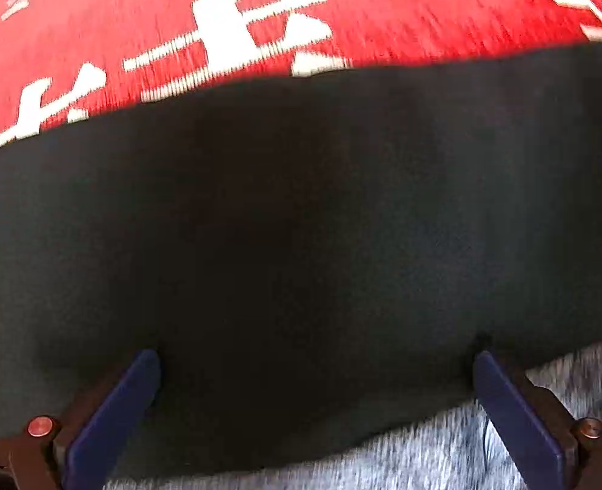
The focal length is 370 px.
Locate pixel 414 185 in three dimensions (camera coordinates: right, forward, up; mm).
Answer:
(35, 112, 18)

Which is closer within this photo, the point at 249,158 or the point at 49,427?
the point at 49,427

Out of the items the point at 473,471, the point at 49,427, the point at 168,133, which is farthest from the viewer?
the point at 168,133

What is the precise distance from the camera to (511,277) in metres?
0.105

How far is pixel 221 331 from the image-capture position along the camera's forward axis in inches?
4.22

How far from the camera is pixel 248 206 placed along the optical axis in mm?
114

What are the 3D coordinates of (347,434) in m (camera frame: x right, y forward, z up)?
(0.013, 0.102, -0.057)

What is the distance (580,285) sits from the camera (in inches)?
4.07

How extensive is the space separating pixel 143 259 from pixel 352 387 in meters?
0.076

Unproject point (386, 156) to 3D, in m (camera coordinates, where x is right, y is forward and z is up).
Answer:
(0.027, 0.115, 0.028)

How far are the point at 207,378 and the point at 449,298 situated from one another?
76 mm

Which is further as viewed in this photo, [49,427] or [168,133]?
[168,133]

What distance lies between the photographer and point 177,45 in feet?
0.477

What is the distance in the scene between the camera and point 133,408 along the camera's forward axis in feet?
0.293

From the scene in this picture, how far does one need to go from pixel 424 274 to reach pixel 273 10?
0.431 feet

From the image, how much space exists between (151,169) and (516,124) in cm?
13.1

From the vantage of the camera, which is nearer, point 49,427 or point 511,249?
point 49,427

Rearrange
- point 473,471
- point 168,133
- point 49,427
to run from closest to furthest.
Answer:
point 49,427, point 473,471, point 168,133

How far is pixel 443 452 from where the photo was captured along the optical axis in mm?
99

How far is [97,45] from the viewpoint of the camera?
0.154 meters

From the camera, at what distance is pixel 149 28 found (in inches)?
5.99

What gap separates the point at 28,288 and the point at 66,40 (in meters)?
0.144

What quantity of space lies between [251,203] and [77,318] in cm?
7.2
